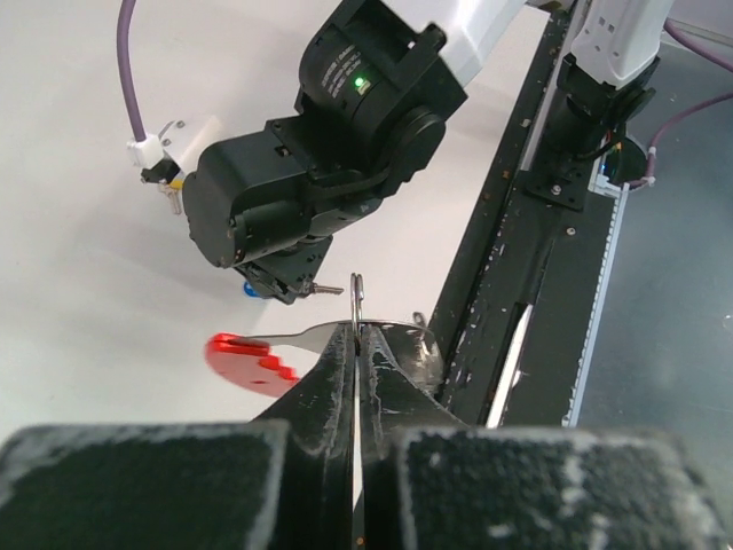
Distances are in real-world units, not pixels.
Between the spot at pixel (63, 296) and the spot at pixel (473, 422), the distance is 16.6in.
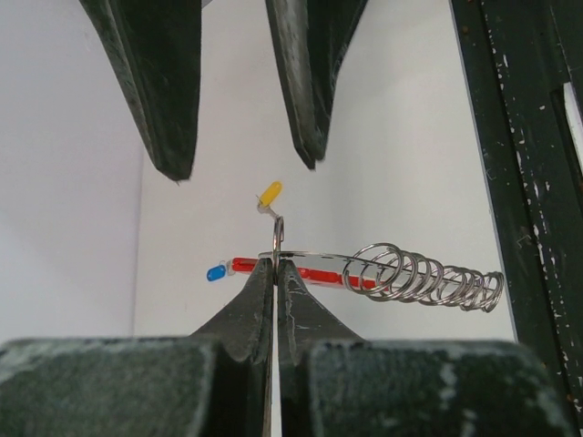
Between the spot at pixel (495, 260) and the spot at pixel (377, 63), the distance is 12.2in.
